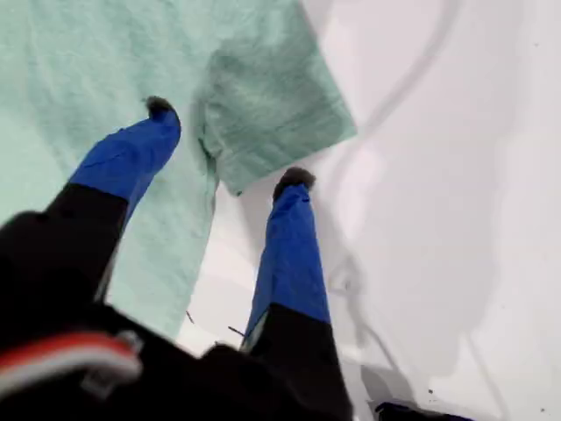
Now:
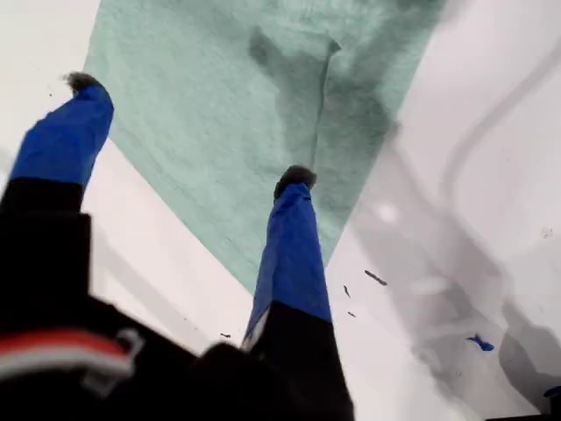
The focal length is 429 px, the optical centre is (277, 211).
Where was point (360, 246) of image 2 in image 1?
[209, 285]
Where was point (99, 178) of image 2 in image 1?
out of view
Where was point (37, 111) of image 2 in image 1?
out of view
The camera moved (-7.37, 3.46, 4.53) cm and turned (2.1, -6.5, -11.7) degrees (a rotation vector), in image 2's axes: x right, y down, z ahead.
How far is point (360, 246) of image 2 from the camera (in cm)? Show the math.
Same point in image 1: (209, 285)
Lens distortion: small
With the camera's turn undone = (209, 285) rotated by (-2.1, 6.5, 11.7) degrees = (243, 290)
Disparity in x = 243 − 360 = -117 px
Pixels from centre = 243 − 277 = -34 px
Depth = (focal length × move right − pixels from centre × move ahead) / disparity = (429 × (-7.37) − (-34) × 4.53) / (-117) = (-3161.73 − (-154.02)) / (-117) = -3007.71 / (-117) = 25.7 cm
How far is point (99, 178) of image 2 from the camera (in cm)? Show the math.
Same point in image 1: out of view, so can't triangulate
Estimated depth ≈ 37.8 cm
